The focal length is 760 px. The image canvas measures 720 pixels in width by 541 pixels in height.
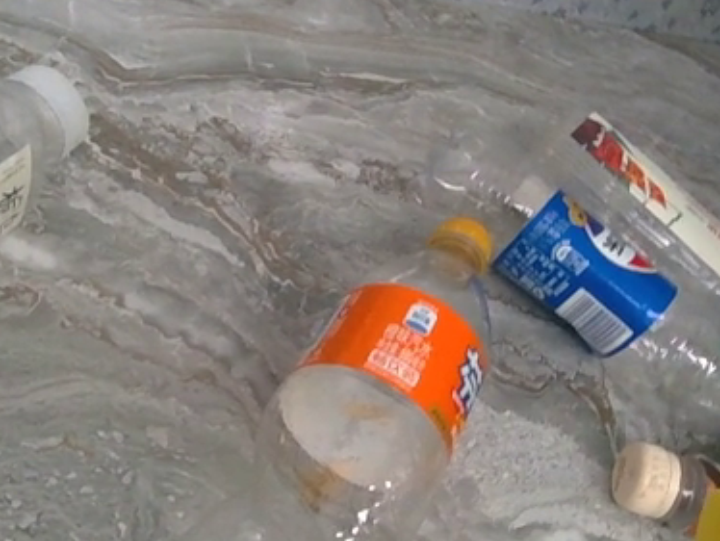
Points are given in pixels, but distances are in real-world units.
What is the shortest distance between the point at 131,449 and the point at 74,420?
0.025m

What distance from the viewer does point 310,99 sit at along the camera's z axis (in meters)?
0.459

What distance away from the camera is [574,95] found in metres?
0.583

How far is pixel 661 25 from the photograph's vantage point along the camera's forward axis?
0.748 m

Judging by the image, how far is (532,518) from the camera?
13.59 inches

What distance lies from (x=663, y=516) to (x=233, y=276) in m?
0.225

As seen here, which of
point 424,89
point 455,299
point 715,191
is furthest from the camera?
point 715,191

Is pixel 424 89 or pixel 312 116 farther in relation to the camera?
pixel 424 89

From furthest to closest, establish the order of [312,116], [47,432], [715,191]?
[715,191]
[312,116]
[47,432]

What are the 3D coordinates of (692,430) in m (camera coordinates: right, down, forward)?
(0.175, 0.084, 0.414)

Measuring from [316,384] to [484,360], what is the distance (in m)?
0.079

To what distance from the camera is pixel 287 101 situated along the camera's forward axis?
0.450 m

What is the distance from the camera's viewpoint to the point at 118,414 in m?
0.296

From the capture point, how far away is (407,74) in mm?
514

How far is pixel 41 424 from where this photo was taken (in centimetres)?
28.2

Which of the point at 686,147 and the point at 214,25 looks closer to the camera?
the point at 214,25

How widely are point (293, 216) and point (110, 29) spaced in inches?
6.28

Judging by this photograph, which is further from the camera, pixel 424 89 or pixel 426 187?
pixel 424 89

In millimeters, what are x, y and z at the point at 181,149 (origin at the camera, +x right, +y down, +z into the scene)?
(-95, -64, 393)

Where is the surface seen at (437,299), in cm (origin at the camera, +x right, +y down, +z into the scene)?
(3.0, 1.1, 30.3)

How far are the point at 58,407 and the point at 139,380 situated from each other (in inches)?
1.34

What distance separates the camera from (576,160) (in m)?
0.418

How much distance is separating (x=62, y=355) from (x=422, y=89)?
1.009 feet
